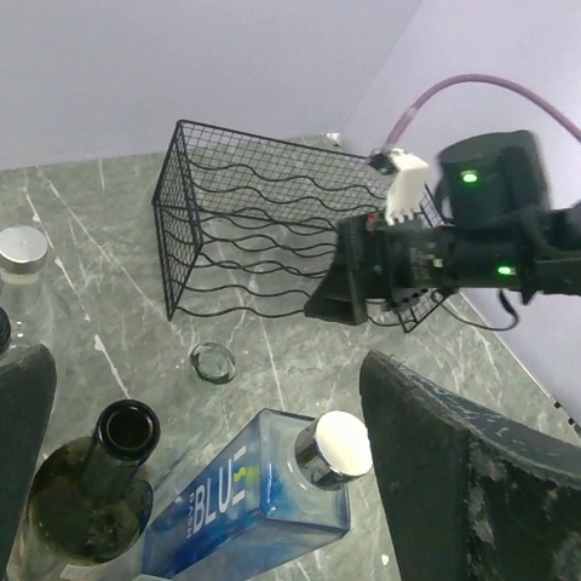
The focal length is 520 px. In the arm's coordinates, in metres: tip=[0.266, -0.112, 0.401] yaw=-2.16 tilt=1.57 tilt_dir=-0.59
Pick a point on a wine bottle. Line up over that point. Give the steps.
Wine bottle: at (90, 496)
Where the gripper would land: (92, 534)
Error right in the image ~ -0.008 m
Error up in the image ~ 0.012 m
Image right, in the arm's axes = (cos(yaw), sin(yaw)) = (cos(-2.16), sin(-2.16)) = (-0.556, -0.831)
Image up, in the arm's axes = (-sin(yaw), cos(yaw)) = (0.831, -0.556)
Move = error right * image right + error up * image up = -0.008 * (-0.556, -0.831) + 0.012 * (0.831, -0.556) = (0.014, 0.000) m
New position = tip + move = (0.266, -0.112) + (0.014, 0.000) = (0.280, -0.112) m
Length of the move = sqrt(0.014**2 + 0.000**2) = 0.014 m
Already lined up (within 0.02 m)? 0.014 < 0.02, so yes
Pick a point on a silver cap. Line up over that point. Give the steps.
Silver cap: at (22, 247)
Where the gripper would land: (92, 534)
Error right in the image ~ -0.080 m
Error up in the image ~ 0.159 m
Image right, in the arm's axes = (cos(yaw), sin(yaw)) = (cos(-2.16), sin(-2.16)) = (-0.556, -0.831)
Image up, in the arm's axes = (-sin(yaw), cos(yaw)) = (0.831, -0.556)
Move = error right * image right + error up * image up = -0.080 * (-0.556, -0.831) + 0.159 * (0.831, -0.556) = (0.177, -0.022) m
New position = tip + move = (0.266, -0.112) + (0.177, -0.022) = (0.443, -0.134) m
Length of the move = sqrt(0.177**2 + (-0.022)**2) = 0.178 m
Already lined up (within 0.02 m)? 0.178 >= 0.02, so no
